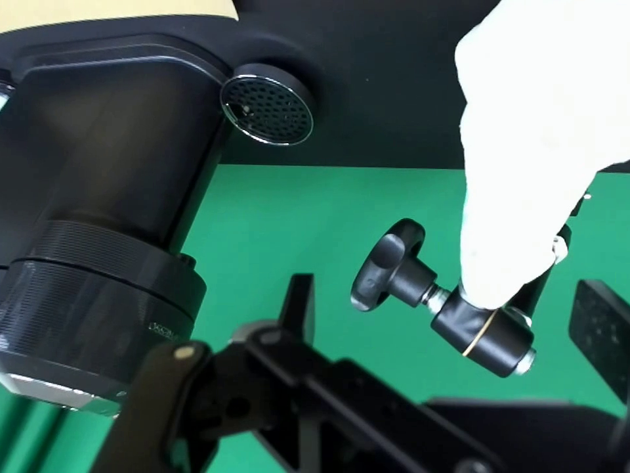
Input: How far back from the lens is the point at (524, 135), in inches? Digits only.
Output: 8.7
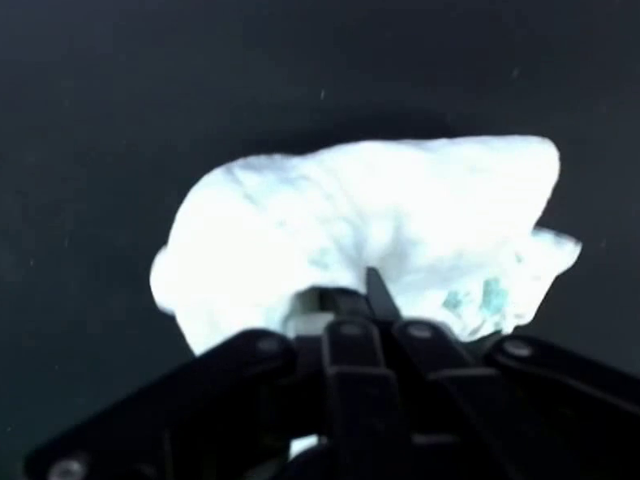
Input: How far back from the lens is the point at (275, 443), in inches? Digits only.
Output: 4.9
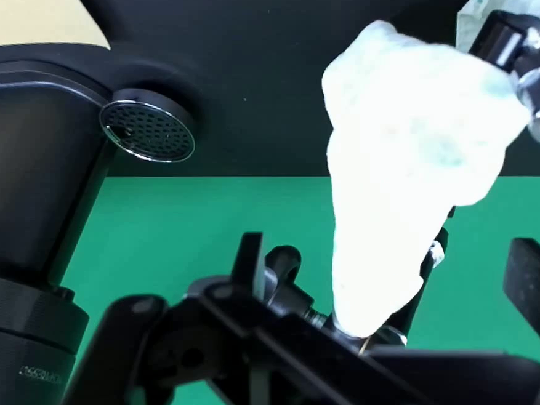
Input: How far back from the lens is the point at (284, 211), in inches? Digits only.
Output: 24.5
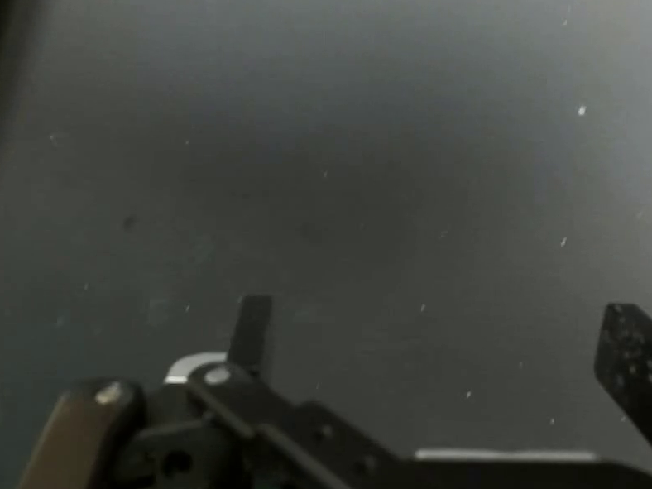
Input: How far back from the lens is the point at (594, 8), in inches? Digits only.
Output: 9.5
